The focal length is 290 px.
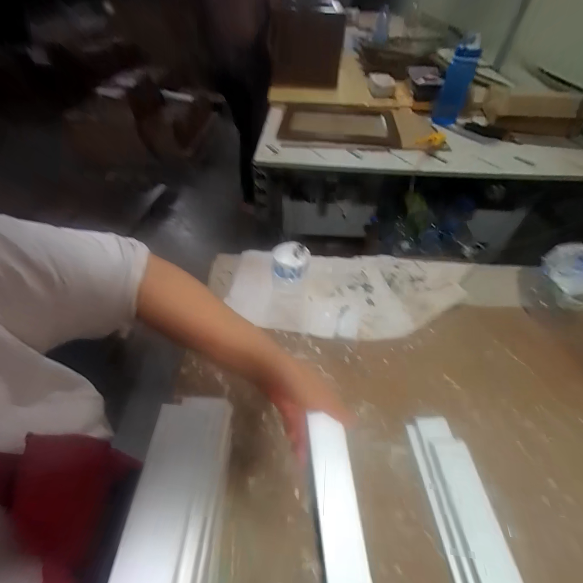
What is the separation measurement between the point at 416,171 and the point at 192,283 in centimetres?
92.5

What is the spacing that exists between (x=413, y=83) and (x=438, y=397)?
142.0 centimetres

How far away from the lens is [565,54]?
3.089ft

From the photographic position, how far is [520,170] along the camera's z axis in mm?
970

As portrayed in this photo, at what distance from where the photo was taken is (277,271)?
52.3 cm

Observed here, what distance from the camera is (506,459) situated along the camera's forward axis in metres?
0.387

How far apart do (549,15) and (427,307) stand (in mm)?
975

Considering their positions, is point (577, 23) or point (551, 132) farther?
point (551, 132)

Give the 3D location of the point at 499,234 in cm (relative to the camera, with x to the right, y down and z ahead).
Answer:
(105.8, -29.0, 146.8)

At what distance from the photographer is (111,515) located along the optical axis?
20.2cm

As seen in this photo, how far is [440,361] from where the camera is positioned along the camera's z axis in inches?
18.65

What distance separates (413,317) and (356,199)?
3.184 ft

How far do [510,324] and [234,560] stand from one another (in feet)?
1.805

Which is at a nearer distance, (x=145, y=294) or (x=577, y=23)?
(x=145, y=294)

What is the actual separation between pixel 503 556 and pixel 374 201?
1244 mm

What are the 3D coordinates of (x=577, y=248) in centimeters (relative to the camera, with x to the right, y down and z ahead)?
(49.4, -7.4, 50.0)

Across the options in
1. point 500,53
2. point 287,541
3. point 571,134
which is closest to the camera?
point 287,541

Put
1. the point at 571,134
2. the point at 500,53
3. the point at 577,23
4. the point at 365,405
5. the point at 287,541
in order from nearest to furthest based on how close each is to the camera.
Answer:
the point at 287,541
the point at 365,405
the point at 577,23
the point at 571,134
the point at 500,53

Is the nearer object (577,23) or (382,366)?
(382,366)

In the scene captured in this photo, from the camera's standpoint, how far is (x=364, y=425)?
413 millimetres

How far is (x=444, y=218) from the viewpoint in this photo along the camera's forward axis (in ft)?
3.992

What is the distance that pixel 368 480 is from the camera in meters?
0.370

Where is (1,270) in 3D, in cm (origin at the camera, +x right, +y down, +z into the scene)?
(-19.1, -1.4, 19.0)
